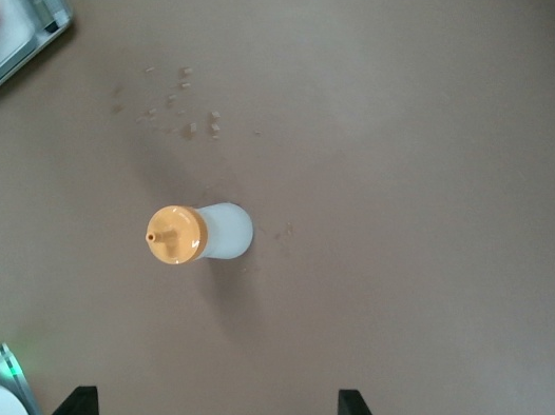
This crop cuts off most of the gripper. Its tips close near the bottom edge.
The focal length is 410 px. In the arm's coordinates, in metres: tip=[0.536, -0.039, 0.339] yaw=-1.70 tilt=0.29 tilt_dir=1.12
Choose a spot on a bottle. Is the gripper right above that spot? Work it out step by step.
Bottle: at (198, 233)
Where the gripper would land: (314, 290)
Error right in the image ~ -0.083 m
Error up in the image ~ 0.069 m
Image right, in the arm's axes = (cos(yaw), sin(yaw)) = (cos(-1.70), sin(-1.70)) = (-0.129, -0.992)
Image up, in the arm's axes = (-sin(yaw), cos(yaw)) = (0.992, -0.129)
Move = error right * image right + error up * image up = -0.083 * (-0.129, -0.992) + 0.069 * (0.992, -0.129) = (0.079, 0.073) m
New position = tip + move = (0.536, -0.039) + (0.079, 0.073) = (0.615, 0.034) m
Length of the move = sqrt(0.079**2 + 0.073**2) = 0.108 m
Lined up (within 0.02 m)? 0.108 >= 0.02, so no
